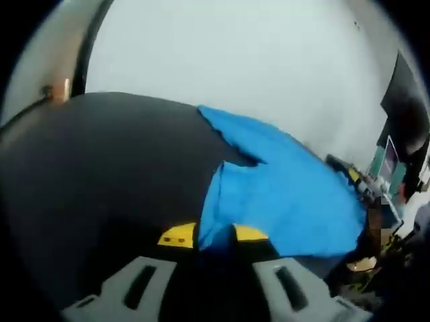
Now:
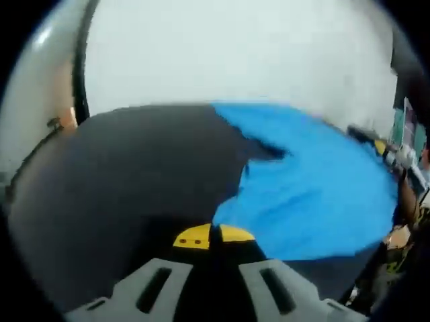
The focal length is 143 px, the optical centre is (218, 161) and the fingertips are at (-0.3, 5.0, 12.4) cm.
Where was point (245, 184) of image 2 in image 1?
[220, 185]
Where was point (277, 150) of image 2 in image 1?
[253, 158]
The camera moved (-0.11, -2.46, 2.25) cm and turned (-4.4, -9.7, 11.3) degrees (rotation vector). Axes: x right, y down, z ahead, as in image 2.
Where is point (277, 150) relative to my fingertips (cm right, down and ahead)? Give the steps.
Same point in image 1: (253, 158)
Lens distortion: too large to triangulate
Depth by eye ≈ 24.9 cm
Right of the camera ≈ 10.9 cm
Down from the camera ≈ -2.0 cm
From the fingertips = (right, down, depth) − fingertips = (10.9, -2.0, 24.9) − (-0.3, 5.0, 12.4) = (11.2, -7.0, 12.5) cm
Between the fingers? no
